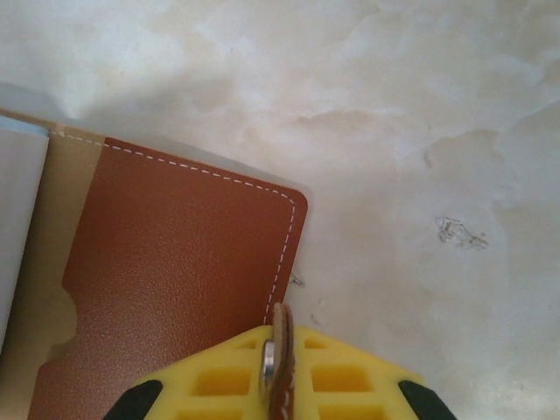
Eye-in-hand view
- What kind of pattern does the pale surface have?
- Marbled
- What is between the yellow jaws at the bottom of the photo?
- The brown cover's edge
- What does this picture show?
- A yellow gripper is holding the edge of an open brown leather-like cover with light stitching, lying on a pale marbled surface.
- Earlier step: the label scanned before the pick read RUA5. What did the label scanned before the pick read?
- The label read RUA5.
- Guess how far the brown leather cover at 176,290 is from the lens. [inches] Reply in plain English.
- About 3.9 inches.
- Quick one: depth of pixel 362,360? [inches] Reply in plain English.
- Pixel 362,360 sits about 2.8 inches away.
